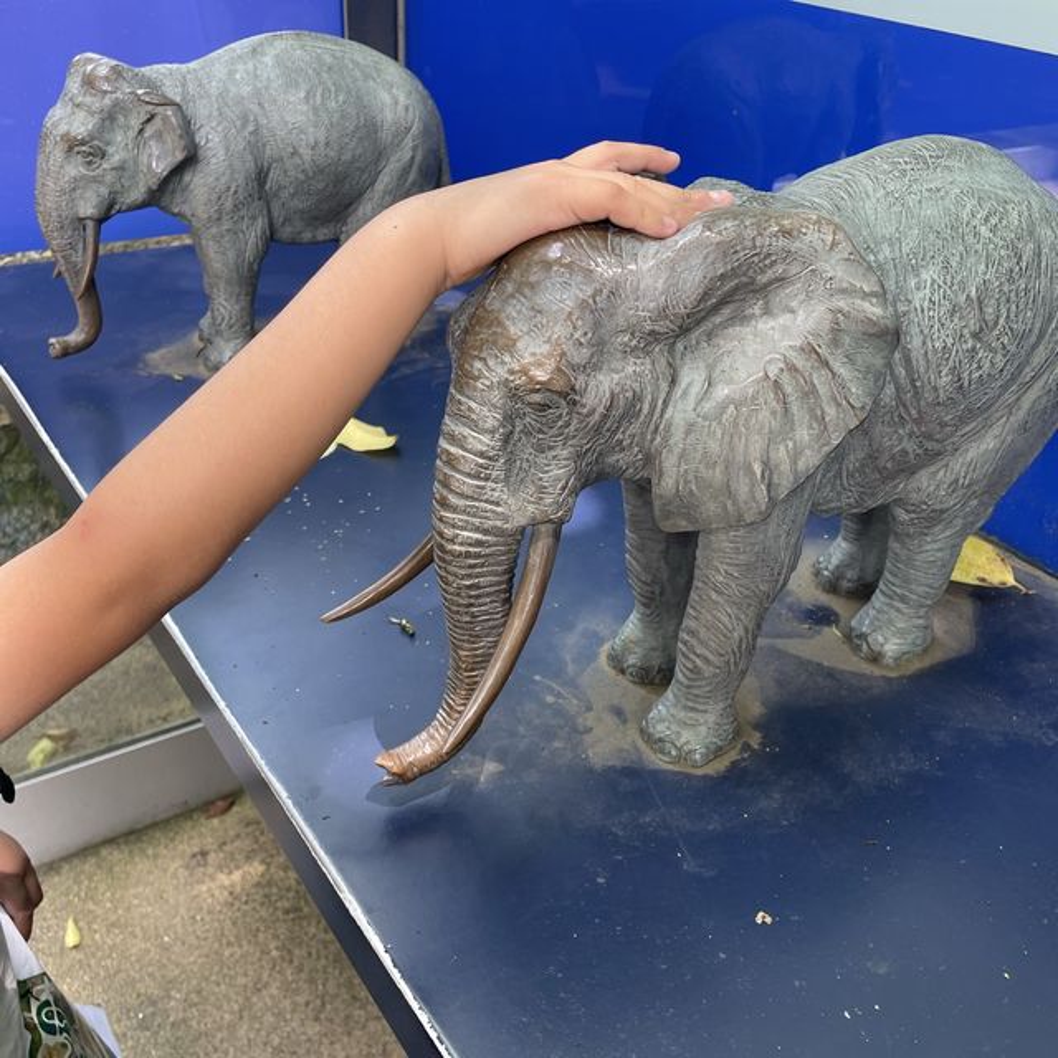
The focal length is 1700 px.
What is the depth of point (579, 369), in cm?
84.5
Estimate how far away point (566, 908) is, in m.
0.95
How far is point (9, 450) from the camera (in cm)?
153.9
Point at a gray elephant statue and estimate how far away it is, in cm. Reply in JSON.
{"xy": [232, 162], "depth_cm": 142.6}
